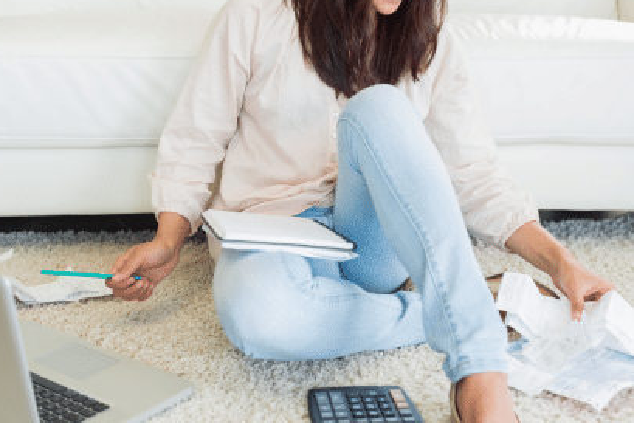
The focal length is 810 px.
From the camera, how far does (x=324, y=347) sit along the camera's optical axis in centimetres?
109

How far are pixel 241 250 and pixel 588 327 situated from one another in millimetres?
454

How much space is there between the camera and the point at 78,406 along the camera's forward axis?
0.96m

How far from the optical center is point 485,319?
918 millimetres

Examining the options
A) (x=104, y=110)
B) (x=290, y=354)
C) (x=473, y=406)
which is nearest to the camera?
(x=473, y=406)

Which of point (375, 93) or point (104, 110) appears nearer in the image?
point (375, 93)

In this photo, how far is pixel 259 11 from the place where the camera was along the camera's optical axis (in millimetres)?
1142

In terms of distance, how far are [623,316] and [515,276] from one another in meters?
0.15

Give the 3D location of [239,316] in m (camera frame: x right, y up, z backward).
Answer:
(-0.10, -0.13, -1.03)

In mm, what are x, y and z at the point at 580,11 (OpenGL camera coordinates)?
(658, 501, -2049)

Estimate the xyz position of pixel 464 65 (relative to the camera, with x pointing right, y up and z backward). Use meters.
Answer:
(0.22, 0.22, -1.21)

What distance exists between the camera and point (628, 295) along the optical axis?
1.43 metres

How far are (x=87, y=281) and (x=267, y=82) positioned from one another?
490mm

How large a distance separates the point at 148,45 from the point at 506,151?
28.3 inches

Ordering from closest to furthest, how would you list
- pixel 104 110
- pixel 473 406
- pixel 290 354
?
pixel 473 406, pixel 290 354, pixel 104 110

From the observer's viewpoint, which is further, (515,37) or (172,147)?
(515,37)

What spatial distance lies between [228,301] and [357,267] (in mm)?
208

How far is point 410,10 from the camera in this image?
3.71 feet

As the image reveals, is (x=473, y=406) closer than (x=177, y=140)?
Yes

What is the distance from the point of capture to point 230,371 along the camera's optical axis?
1.11 meters

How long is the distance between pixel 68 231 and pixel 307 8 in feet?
2.69

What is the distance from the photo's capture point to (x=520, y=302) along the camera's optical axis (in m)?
1.12

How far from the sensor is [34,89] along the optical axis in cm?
140
